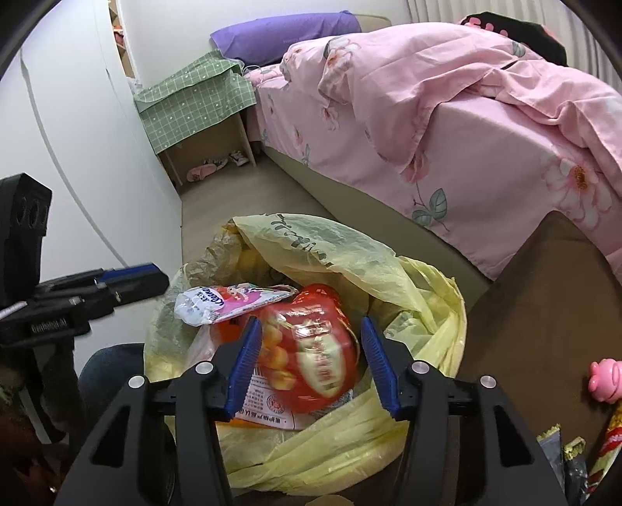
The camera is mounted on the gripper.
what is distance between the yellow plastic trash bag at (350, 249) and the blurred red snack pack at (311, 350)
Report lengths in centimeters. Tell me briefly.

8.6 centimeters or so.

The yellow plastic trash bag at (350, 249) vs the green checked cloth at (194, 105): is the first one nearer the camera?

Yes.

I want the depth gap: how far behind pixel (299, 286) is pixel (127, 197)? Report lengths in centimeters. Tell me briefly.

Roughly 39.7 centimeters.

